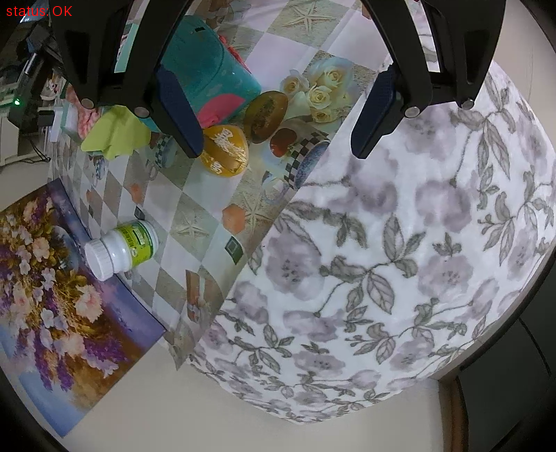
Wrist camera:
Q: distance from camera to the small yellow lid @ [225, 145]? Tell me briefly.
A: Maybe 17.4 centimeters.
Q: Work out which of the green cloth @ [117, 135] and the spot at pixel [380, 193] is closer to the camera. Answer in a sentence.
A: It looks like the spot at pixel [380, 193] is nearer.
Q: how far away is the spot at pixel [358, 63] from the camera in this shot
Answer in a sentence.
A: It's 13.9 centimeters away.
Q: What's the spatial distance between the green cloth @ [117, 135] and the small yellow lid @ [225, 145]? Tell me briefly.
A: 22.1 centimeters
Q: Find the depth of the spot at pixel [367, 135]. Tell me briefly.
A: Somewhere near 8.8 centimeters.
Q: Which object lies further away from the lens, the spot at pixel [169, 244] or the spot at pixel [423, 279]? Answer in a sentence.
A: The spot at pixel [169, 244] is further.
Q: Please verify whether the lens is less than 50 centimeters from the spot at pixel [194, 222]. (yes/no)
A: yes
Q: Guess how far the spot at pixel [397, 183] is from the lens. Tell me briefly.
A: About 16.1 centimeters from the camera.
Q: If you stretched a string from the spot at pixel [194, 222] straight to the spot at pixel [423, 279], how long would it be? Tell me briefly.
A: About 25.6 centimeters.
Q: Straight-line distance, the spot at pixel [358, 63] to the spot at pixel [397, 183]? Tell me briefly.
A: Close to 10.9 centimeters.
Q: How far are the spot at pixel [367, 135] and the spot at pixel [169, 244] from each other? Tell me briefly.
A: Close to 26.5 centimeters.
